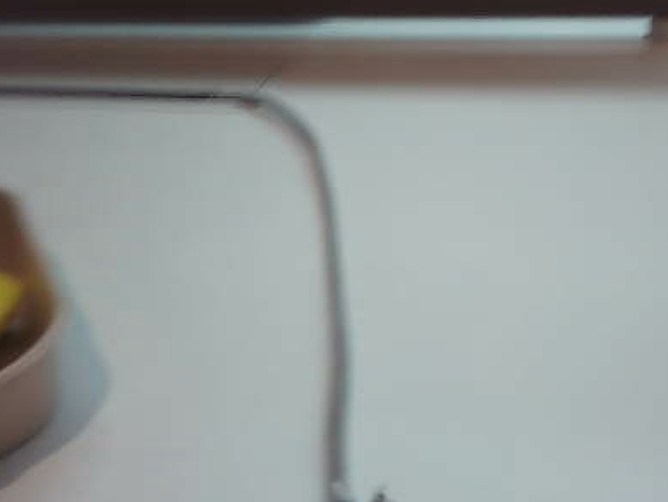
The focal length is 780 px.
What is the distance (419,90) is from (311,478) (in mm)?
371

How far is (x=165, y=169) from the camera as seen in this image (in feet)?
1.866

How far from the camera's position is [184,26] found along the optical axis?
773mm

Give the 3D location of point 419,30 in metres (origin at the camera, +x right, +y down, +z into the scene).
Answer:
(0.079, -0.205, 0.714)

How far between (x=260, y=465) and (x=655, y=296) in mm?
198

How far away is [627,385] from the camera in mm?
322

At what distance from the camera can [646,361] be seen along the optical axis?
33.2 centimetres

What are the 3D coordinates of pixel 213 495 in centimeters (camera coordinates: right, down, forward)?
(-4.6, 9.6, 32.1)

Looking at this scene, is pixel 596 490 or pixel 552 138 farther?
pixel 552 138

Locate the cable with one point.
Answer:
(335, 301)

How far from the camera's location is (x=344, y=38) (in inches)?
28.88

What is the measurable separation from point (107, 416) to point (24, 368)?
5.4cm

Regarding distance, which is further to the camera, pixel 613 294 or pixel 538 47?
pixel 538 47

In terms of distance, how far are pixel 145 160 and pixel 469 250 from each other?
0.273 metres

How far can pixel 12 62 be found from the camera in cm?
82.4

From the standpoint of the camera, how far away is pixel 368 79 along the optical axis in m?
0.642

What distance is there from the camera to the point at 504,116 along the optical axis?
0.547 m

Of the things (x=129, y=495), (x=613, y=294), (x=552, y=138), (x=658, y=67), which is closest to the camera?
(x=129, y=495)
